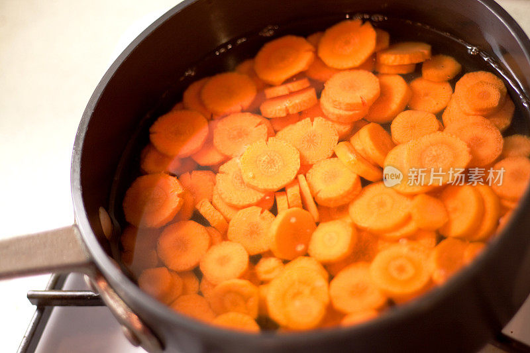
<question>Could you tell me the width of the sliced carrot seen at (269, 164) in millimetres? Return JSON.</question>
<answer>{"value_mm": 27}</answer>
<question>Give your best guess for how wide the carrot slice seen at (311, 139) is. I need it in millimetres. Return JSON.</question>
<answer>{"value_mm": 27}</answer>
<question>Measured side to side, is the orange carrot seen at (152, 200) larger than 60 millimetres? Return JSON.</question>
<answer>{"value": false}</answer>
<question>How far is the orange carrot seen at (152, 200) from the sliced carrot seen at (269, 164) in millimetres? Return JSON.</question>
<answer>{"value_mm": 57}</answer>
